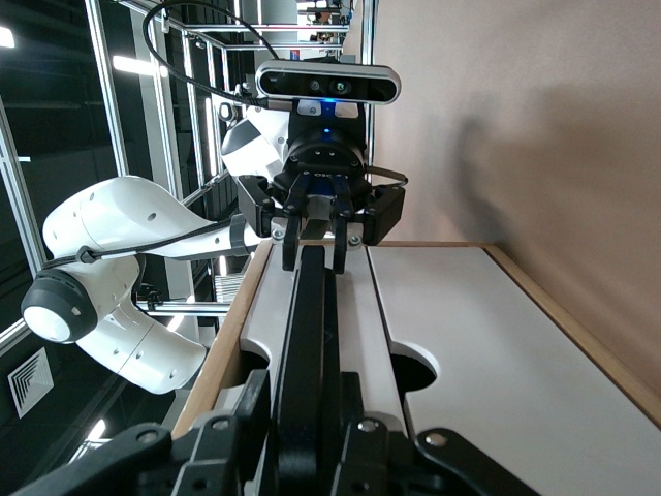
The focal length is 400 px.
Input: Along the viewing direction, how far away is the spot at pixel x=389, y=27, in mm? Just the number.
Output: 943
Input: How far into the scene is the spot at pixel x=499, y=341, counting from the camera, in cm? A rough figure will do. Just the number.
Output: 21
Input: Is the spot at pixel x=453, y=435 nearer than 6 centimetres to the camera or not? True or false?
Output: false
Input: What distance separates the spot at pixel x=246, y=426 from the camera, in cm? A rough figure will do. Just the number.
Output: 12
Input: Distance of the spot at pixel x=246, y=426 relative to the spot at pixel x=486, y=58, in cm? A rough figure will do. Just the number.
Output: 38
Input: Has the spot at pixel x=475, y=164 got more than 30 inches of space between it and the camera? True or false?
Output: false
